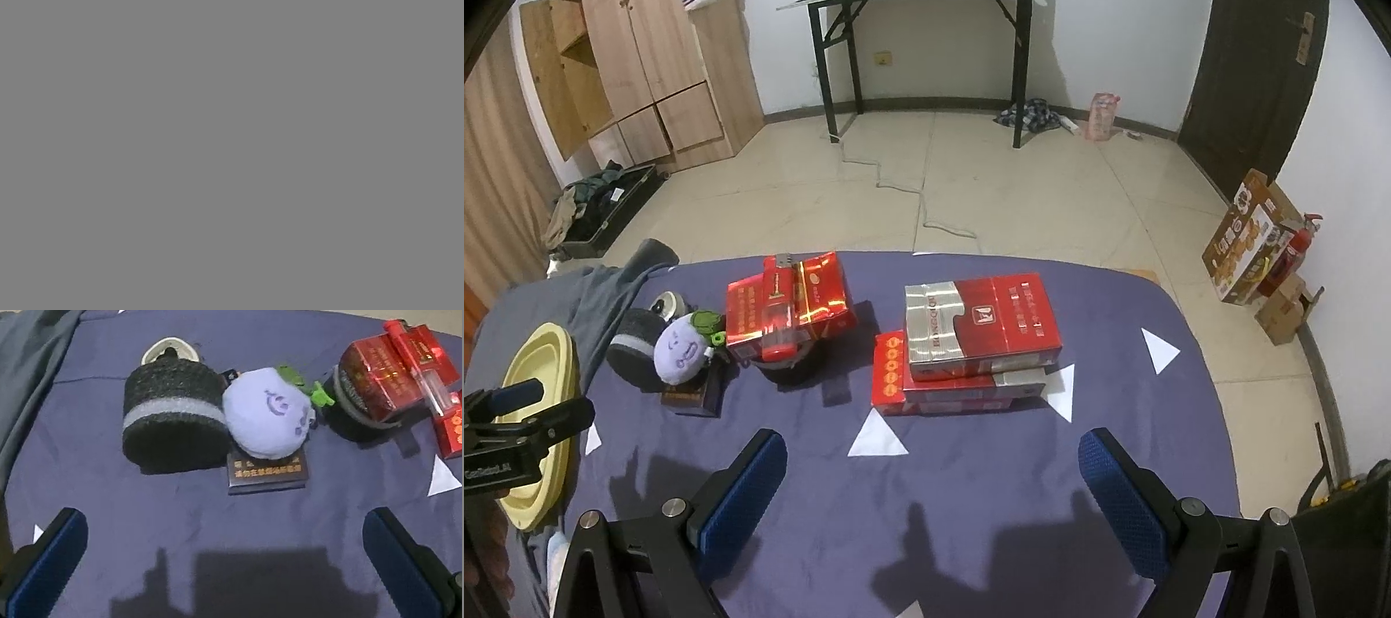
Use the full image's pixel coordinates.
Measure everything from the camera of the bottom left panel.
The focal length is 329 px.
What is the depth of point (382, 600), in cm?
20.4
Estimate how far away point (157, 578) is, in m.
0.208
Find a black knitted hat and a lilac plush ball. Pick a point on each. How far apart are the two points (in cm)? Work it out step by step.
Black knitted hat: at (175, 419), depth: about 18.4 cm
Lilac plush ball: at (270, 413), depth: about 20.0 cm
Difference in the image plane: about 5.6 cm
Depth difference = 20.0 - 18.4 = 1.6 cm
Total distance = sqrt(difference in the image plane^2 + depth difference^2) = sqrt(5.6^2 + 1.6^2) = 5.8 cm
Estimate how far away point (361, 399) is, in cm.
21.3
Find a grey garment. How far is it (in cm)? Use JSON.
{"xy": [16, 344], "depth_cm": 25.6}
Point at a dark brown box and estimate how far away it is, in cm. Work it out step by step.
Position in the image: (267, 474)
Edges: (228, 471), (307, 468)
Size in the image = sqrt((307 - 228)^2 + (471 - 468)^2) = 79 px
True size: about 5.5 cm
Distance from the camera = focal length * true size / size in the image = 329 * 5.5 / 79 = 22.9 cm
